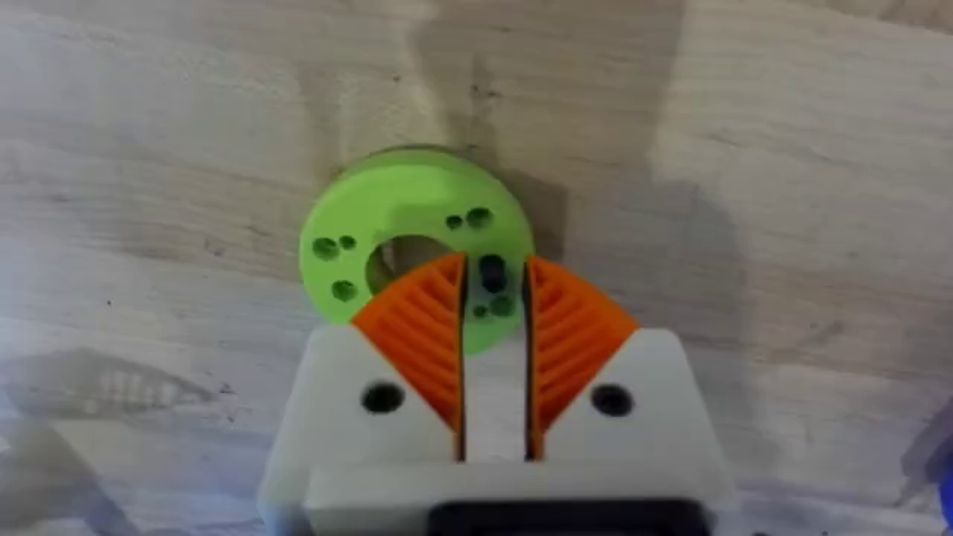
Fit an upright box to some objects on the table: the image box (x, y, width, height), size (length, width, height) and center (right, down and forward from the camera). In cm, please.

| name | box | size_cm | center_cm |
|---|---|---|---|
| green plastic ring | [299, 149, 234, 205] | [7.8, 5.5, 4.2] | [-2.1, -1.2, 19.2] |

